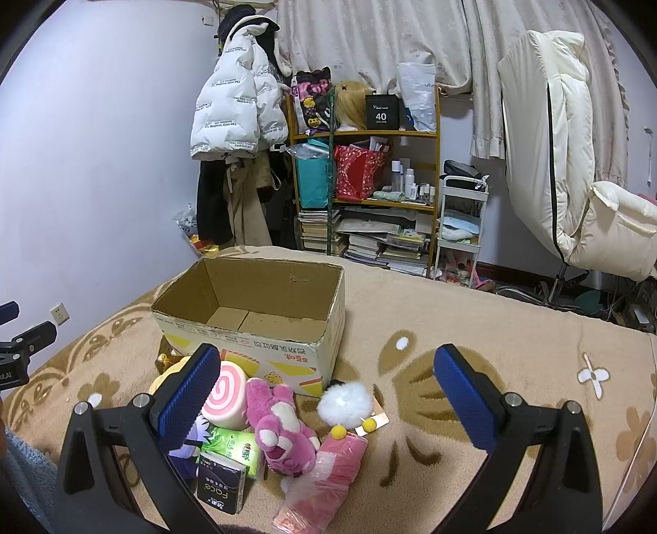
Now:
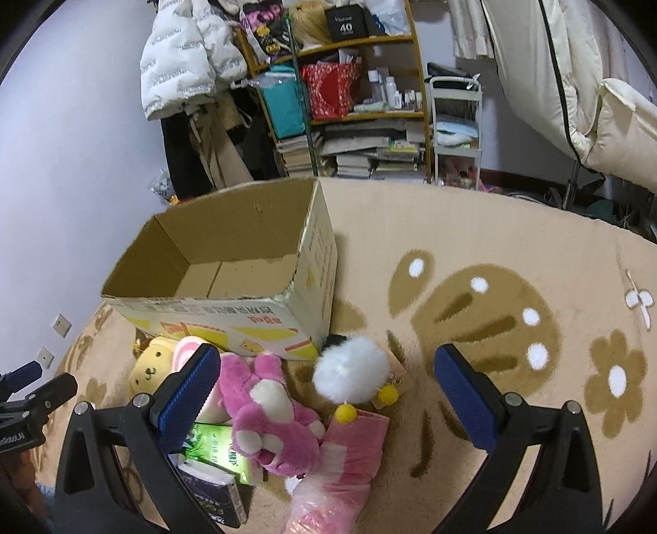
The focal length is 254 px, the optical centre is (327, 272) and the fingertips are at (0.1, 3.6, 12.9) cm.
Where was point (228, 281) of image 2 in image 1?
[253, 327]
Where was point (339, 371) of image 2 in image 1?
[339, 402]
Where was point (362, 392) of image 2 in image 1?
[352, 419]
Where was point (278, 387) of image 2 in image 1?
[290, 409]
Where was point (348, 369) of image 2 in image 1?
[345, 402]
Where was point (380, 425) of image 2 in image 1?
[362, 444]
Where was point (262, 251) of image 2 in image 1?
[287, 311]
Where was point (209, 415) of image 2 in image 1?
[231, 422]
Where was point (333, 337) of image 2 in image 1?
[335, 381]
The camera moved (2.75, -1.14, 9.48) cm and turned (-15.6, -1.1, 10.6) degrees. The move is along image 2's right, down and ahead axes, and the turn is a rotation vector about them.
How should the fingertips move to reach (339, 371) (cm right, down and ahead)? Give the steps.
Same point in image 1: (339, 402)
Lens distortion: too large to triangulate
Depth by eye ≈ 17.7 cm
Right of the camera ≈ 0.9 cm
Down from the camera ≈ 7.3 cm
From the fingertips = (right, down, depth) − fingertips = (0.9, 7.3, 17.7) − (0.1, 3.6, 12.9) = (0.8, 3.7, 4.8) cm
Would closing now pinch that exact spot? no
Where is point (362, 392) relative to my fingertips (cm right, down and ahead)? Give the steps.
Same point in image 1: (352, 419)
Lens distortion: too large to triangulate
Depth by eye ≈ 17.7 cm
Right of the camera ≈ 2.7 cm
Down from the camera ≈ 9.1 cm
From the fingertips = (right, down, depth) − fingertips = (2.7, 9.1, 17.7) − (0.1, 3.6, 12.9) = (2.6, 5.5, 4.8) cm
Would closing now pinch that exact spot? no
